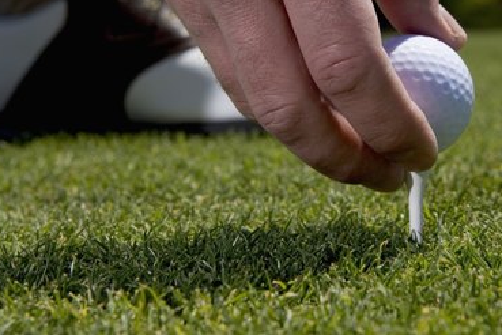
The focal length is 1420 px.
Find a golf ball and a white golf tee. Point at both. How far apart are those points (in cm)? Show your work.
Golf ball: at (434, 83), depth ≈ 59.2 cm
White golf tee: at (416, 203), depth ≈ 59.1 cm
Gap across the image ≈ 5.0 cm
Depth gap = 59.2 - 59.1 = 0.1 cm
Straight-line distance = sqrt(gap across the image^2 + depth gap^2) = sqrt(5.0^2 + 0.1^2) = 5.0 cm
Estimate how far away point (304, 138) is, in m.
0.529
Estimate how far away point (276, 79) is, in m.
0.519
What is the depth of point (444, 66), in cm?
59.7
